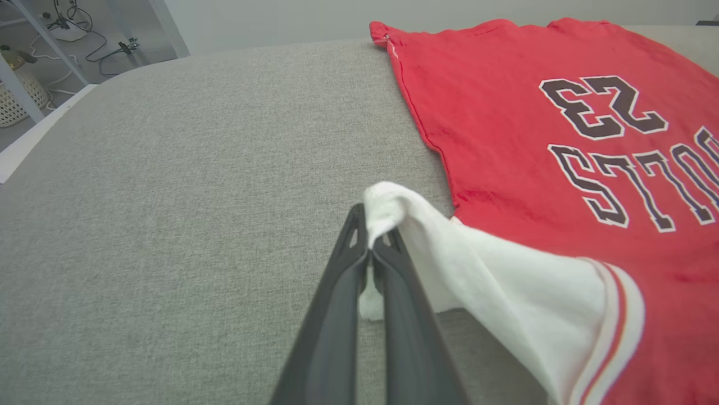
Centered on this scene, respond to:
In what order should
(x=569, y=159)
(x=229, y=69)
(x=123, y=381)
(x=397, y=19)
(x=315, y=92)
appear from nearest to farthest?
(x=123, y=381) < (x=569, y=159) < (x=315, y=92) < (x=229, y=69) < (x=397, y=19)

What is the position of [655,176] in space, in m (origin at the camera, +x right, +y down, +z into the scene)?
(0.208, -0.012, 0.182)

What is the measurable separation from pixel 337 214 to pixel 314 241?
0.023 meters

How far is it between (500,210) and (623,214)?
78mm

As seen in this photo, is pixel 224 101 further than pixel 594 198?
Yes

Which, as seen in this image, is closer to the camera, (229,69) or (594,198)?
(594,198)

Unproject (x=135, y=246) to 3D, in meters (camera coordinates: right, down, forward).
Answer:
(-0.142, 0.034, 0.170)

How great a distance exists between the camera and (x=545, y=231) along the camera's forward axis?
0.525 feet

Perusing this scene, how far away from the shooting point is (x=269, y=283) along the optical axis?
0.153 m

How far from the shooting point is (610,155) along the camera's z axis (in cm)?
19.5

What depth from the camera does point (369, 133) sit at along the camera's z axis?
0.715ft

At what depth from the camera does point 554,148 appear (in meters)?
0.200

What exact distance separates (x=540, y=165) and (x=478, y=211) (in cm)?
6.8

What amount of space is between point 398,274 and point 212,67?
0.338 metres

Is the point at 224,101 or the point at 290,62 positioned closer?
the point at 224,101

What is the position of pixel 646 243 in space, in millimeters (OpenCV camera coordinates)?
(170, 30, 154)

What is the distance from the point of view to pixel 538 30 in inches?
13.42

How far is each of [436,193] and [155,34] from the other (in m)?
1.650

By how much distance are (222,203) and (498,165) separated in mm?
191

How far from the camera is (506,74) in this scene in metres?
0.264

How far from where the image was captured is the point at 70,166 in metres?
0.223

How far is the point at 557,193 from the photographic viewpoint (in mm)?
177

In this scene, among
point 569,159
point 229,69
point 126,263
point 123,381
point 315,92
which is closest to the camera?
point 123,381
